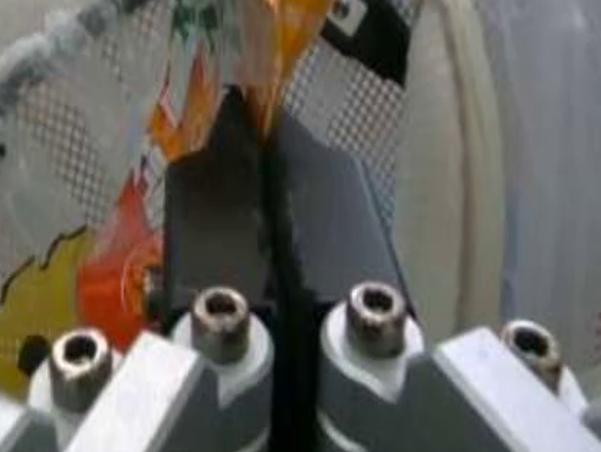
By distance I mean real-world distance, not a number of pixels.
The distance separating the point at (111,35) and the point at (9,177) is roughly 46 mm.
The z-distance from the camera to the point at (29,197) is 203 mm.
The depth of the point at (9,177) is 197 mm.
